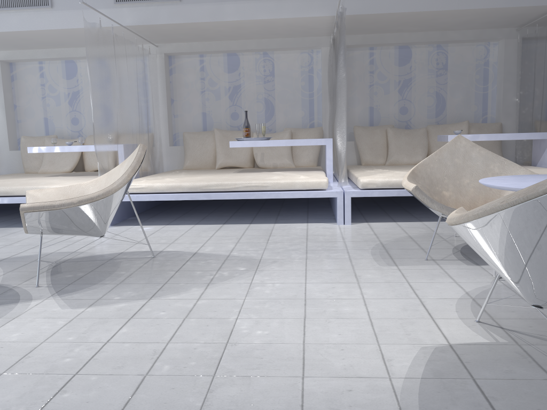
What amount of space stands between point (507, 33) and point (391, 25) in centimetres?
149

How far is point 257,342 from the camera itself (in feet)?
5.92

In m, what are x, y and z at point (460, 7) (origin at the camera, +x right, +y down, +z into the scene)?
(1.88, -1.99, 4.77)

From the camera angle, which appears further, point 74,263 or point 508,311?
point 74,263

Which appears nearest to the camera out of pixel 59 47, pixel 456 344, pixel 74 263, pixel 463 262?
pixel 456 344

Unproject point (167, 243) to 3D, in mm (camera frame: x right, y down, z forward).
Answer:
(-808, 291, 3608)

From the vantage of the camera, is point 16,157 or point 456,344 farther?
point 16,157

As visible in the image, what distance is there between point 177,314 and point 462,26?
199 inches

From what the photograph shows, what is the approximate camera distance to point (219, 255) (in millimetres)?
3179

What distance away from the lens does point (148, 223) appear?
4.48 metres

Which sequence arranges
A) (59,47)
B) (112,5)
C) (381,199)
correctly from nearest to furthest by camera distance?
(112,5) → (381,199) → (59,47)

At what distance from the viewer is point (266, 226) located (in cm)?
417

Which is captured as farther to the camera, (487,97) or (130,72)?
(487,97)

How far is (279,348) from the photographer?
1.75 metres

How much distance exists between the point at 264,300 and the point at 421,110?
461 centimetres

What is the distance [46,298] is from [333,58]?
3.63 metres

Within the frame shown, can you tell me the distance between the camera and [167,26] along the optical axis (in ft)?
16.9

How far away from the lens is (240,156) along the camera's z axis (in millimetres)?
5988

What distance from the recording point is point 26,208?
2434mm

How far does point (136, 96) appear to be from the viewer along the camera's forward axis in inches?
208

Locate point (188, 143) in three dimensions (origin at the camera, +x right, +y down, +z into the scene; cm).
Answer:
(-109, -79, 608)

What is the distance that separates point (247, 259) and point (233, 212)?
80.5 inches

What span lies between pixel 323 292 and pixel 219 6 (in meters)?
3.70
